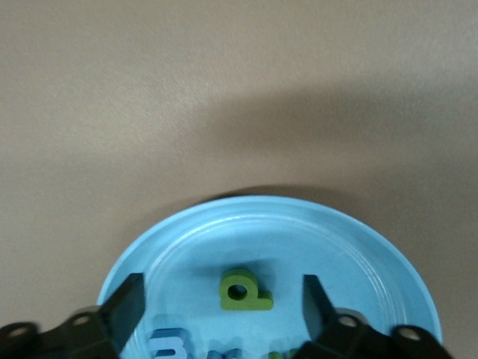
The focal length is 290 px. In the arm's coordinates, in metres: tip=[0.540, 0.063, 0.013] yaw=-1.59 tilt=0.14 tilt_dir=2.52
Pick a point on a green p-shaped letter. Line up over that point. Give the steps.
Green p-shaped letter: pixel (243, 291)
Going straight down, the gripper lands at: (225, 284)
Gap right in the image ≈ 0.010 m
Gap up in the image ≈ -0.009 m
Image right, in the arm's axes = (cos(yaw), sin(yaw)) = (cos(-1.59), sin(-1.59)) = (-0.019, -1.000)
Image up, in the arm's axes = (-sin(yaw), cos(yaw)) = (1.000, -0.019)
Move = gap right × image right + gap up × image up = 0.010 × (-0.019, -1.000) + (-0.009) × (1.000, -0.019) = (-0.009, -0.010) m
Goal = tip + move = (0.540, 0.063) + (-0.009, -0.010) = (0.531, 0.053) m
Length of the move = √((-0.009)² + (-0.010)²) = 0.013 m
Lined up already (within 0.02 m)? 0.013 < 0.02, so yes
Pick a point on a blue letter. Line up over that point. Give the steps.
Blue letter: pixel (170, 346)
Going straight down, the gripper lands at: (225, 284)
Gap right in the image ≈ -0.038 m
Gap up in the image ≈ -0.048 m
Image right, in the arm's axes = (cos(yaw), sin(yaw)) = (cos(-1.59), sin(-1.59)) = (-0.019, -1.000)
Image up, in the arm's axes = (-sin(yaw), cos(yaw)) = (1.000, -0.019)
Move = gap right × image right + gap up × image up = -0.038 × (-0.019, -1.000) + (-0.048) × (1.000, -0.019) = (-0.047, 0.039) m
Goal = tip + move = (0.540, 0.063) + (-0.047, 0.039) = (0.493, 0.102) m
Length of the move = √((-0.047)² + 0.039²) = 0.061 m
Lined up already (within 0.02 m)? 0.061 ≥ 0.02, so no
